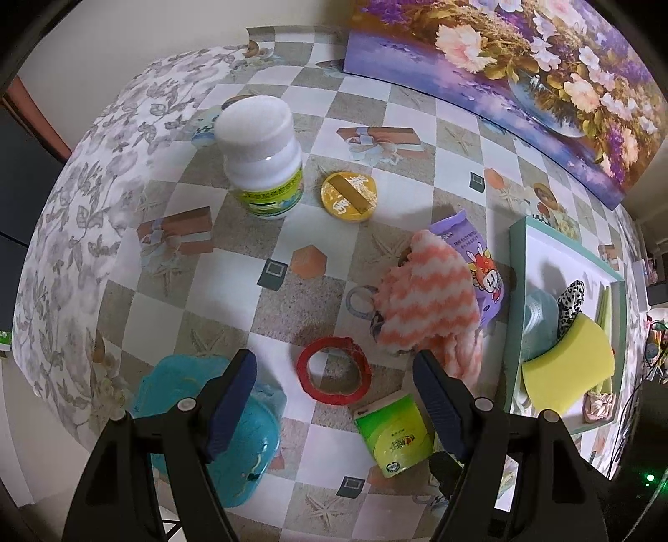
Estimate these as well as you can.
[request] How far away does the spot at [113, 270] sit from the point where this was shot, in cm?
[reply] 20.2cm.
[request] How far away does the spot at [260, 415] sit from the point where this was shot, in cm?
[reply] 11.2cm.
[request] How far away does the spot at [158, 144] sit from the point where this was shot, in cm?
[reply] 23.7cm.
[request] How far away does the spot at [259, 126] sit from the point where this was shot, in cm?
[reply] 12.5cm.
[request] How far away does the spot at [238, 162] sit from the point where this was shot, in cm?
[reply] 14.1cm.
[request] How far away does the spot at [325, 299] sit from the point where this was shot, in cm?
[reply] 20.9cm.
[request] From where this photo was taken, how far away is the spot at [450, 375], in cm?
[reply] 17.4cm.
